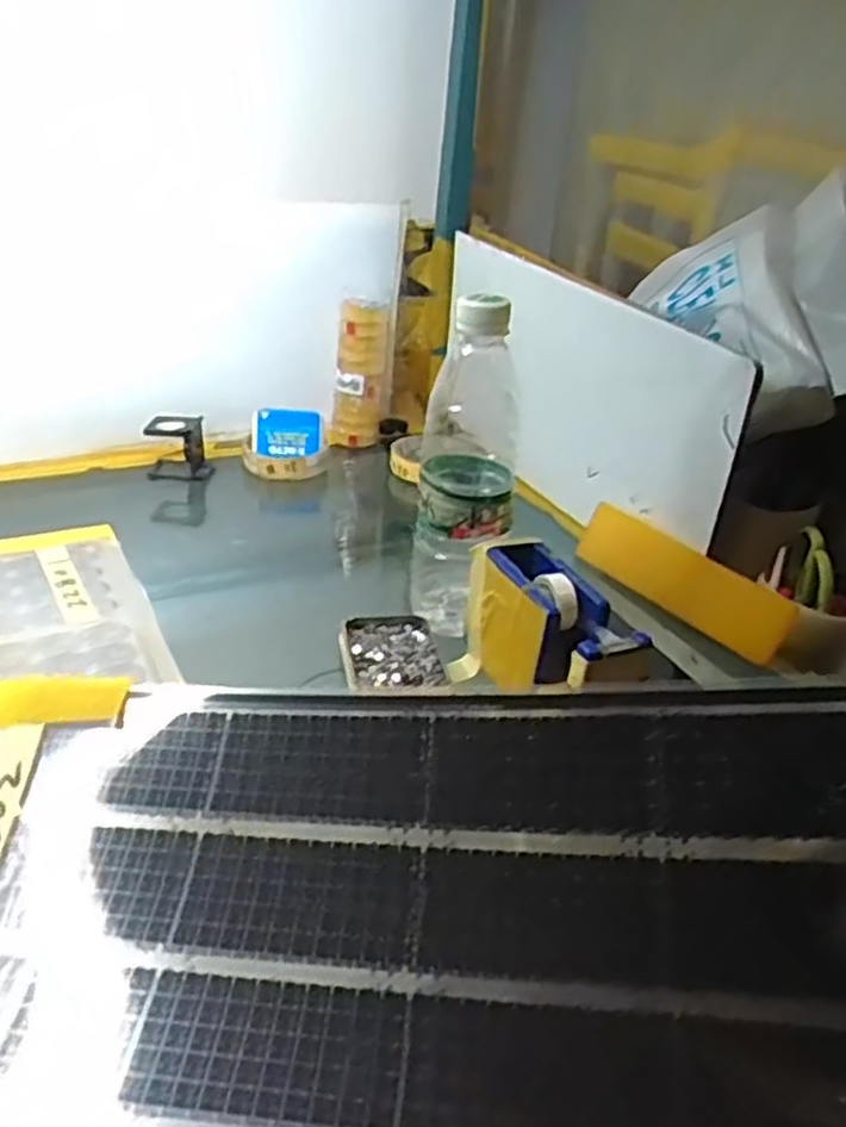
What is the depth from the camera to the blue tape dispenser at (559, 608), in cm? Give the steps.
Opposite edges: (469, 642), (652, 643)
True size across the line of sight ~ 11.2 cm
Size in the image = sqrt((652 - 469)**2 + (643 - 642)**2) = 183 px
Focal length ~ 850 px
Depth = focal length * true size / size in the image = 850 * 11.2 / 183 = 52.0 cm
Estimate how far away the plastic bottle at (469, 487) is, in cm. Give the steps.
Opposite edges: (484, 294), (454, 640)
True size across the line of sight ~ 22.8 cm
Size in the image = sqrt((484 - 454)**2 + (640 - 294)**2) = 347 px
Depth = focal length * true size / size in the image = 850 * 22.8 / 347 = 55.9 cm
